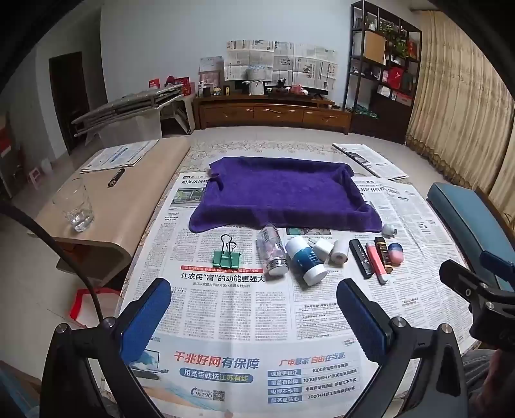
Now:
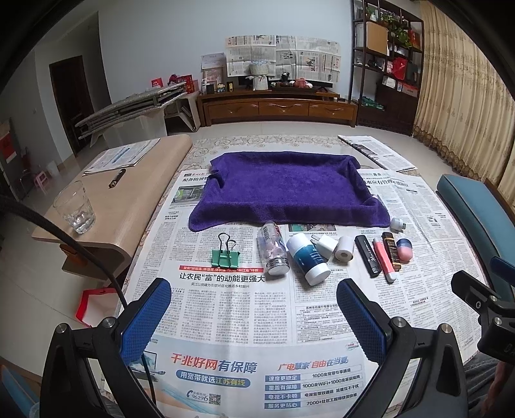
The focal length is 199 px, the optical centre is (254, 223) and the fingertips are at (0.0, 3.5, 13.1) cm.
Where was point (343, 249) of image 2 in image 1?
[339, 251]
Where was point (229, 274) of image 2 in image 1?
[230, 274]
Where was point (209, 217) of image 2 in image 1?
[209, 219]
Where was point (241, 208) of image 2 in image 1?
[241, 211]
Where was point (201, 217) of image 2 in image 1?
[202, 219]
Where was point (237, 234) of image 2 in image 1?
[237, 236]
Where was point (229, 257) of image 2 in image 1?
[230, 257]
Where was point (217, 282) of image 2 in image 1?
[218, 282]
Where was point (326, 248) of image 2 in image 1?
[323, 251]
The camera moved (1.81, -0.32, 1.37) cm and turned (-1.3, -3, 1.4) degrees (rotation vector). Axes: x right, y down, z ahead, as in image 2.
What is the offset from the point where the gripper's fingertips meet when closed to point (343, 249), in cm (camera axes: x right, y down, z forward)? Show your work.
Match in image 1: (339, 251)
Lens distortion: small
With the camera's turn undone = (339, 251) rotated by (1.3, 3, -1.4) degrees = (352, 245)
Shift in x = 352 - 343 = 9 px, too small to triangulate
Depth by eye ~ 27.8 cm
Right of the camera ~ 13.6 cm
Down from the camera ~ 3.8 cm
Offset = (right, down, depth) - fingertips = (13.6, 3.8, 27.8) - (0.0, 3.5, 13.1) = (13.6, 0.3, 14.7) cm
If I closed now, would that point be between the fingertips? no
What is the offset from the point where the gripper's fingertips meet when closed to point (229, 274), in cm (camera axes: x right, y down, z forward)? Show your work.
Match in image 1: (230, 274)
Lens distortion: small
With the camera's turn undone = (230, 274) rotated by (1.3, 3, -1.4) degrees = (242, 269)
Shift in x = 242 - 229 = 13 px
Pixels from centre = 242 - 254 = -12 px
Depth = (focal length * move right - pixels from centre * move ahead) / shift = (199 * 1.81 - (-12) * 1.37) / 13 = (360.19 - (-16.44)) / 13 = 376.63 / 13 = 29.0 cm
Right of the camera ~ -3.7 cm
Down from the camera ~ 7.6 cm
Offset = (right, down, depth) - fingertips = (-3.7, 7.6, 29.0) - (0.0, 3.5, 13.1) = (-3.7, 4.1, 15.9) cm
If I closed now, would that point be between the fingertips? no
